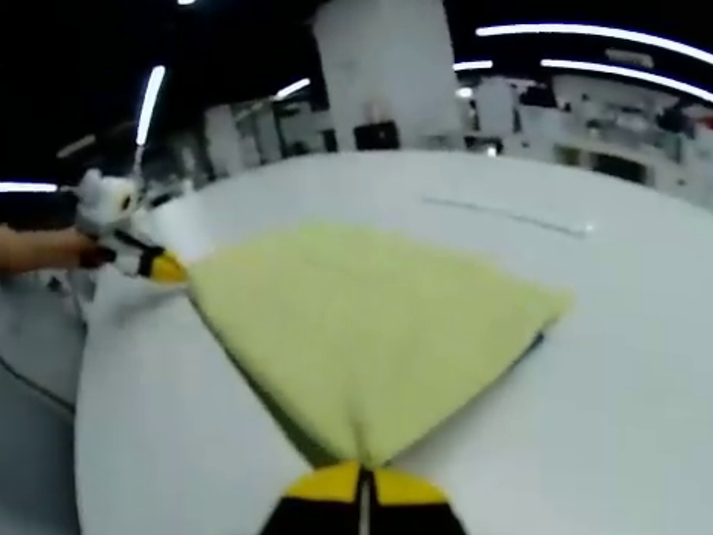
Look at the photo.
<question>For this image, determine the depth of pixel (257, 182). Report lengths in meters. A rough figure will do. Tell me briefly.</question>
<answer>Roughly 1.21 m.</answer>
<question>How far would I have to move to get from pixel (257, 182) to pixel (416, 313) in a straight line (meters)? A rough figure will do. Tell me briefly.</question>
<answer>It's about 1.15 m.</answer>
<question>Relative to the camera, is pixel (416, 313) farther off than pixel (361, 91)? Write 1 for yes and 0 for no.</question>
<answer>0</answer>
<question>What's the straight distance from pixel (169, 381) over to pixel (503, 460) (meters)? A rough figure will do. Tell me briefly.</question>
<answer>~0.24 m</answer>
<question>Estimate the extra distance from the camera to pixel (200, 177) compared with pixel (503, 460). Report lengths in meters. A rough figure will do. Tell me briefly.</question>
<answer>About 4.97 m.</answer>
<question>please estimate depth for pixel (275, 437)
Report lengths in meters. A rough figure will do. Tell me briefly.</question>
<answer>Roughly 0.15 m from the viewpoint.</answer>
